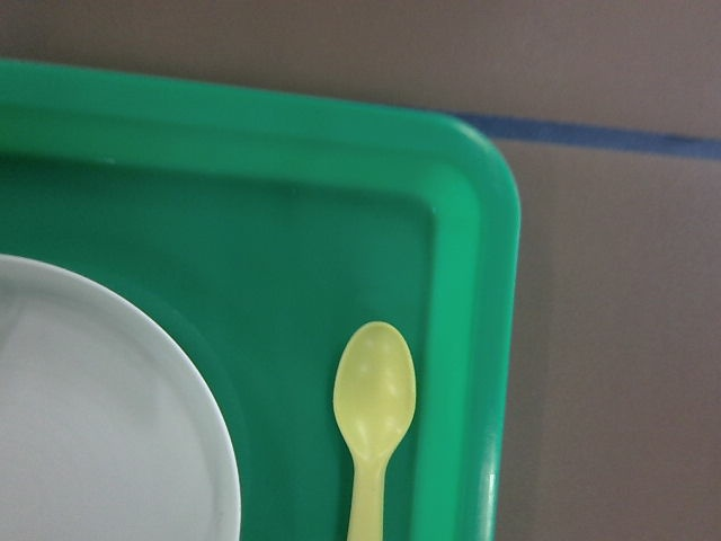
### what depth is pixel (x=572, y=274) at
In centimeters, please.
22.9 cm.

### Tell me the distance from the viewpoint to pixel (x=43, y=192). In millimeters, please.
198 mm.

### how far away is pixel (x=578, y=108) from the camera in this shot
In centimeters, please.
23.0 cm.

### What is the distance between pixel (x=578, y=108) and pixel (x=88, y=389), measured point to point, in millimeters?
231 mm.

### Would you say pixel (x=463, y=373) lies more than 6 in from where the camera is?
Yes.

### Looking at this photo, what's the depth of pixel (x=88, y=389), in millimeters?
195 mm.

